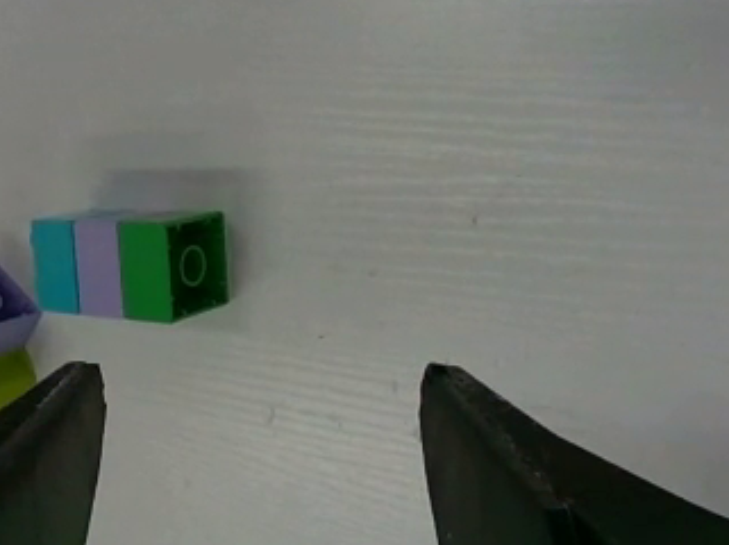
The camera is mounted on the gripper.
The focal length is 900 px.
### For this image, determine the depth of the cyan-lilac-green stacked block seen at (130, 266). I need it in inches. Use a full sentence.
The distance from the camera to the cyan-lilac-green stacked block seen at (130, 266) comes out to 10.7 inches.

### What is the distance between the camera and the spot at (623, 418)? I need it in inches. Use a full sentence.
From the lens, the spot at (623, 418) is about 9.7 inches away.

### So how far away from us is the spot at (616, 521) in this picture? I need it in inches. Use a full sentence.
In camera coordinates, the spot at (616, 521) has a depth of 3.3 inches.

